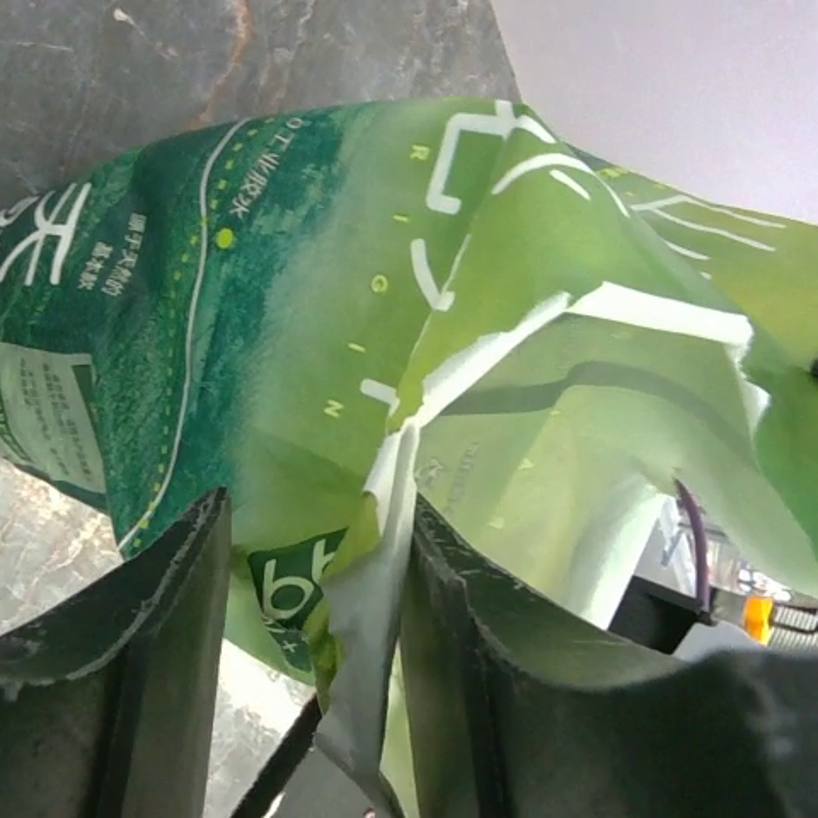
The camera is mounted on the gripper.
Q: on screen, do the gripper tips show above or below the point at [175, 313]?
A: below
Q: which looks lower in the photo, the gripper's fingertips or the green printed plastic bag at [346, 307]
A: the gripper's fingertips
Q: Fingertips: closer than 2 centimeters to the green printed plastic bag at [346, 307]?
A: no
